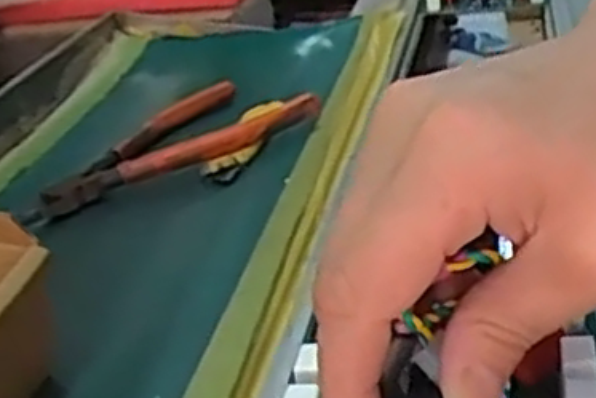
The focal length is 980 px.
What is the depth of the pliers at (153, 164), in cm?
47.7
